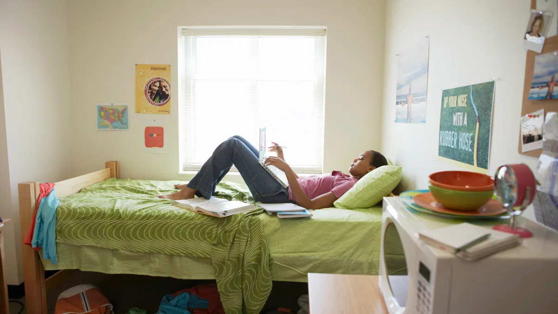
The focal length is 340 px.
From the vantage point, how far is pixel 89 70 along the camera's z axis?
2910mm

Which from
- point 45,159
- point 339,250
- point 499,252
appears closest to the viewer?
point 499,252

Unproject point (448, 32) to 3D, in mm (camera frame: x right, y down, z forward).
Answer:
(803, -592, 1616)

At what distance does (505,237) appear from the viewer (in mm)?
661

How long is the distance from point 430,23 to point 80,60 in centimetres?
274

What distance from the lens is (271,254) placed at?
176 centimetres

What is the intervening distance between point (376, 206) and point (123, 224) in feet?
4.79

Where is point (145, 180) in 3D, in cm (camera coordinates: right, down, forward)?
(-110, 20, 280)

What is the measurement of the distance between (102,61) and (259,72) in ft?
4.41

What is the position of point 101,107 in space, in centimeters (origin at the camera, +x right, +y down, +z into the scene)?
(-153, -42, 293)

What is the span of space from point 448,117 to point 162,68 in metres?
2.25

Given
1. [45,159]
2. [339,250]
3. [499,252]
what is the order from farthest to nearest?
[45,159] > [339,250] > [499,252]

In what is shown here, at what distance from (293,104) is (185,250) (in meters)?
1.70

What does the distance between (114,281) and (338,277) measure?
75.6 inches

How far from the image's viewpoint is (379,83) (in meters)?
2.78

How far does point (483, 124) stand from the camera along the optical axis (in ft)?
4.28

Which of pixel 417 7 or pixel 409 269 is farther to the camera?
pixel 417 7

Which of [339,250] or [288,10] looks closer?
[339,250]

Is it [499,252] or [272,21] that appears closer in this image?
[499,252]

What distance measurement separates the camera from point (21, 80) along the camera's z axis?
7.69 feet

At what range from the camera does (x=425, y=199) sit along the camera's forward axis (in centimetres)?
94

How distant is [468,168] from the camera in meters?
1.40

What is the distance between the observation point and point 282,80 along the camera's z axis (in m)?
3.01
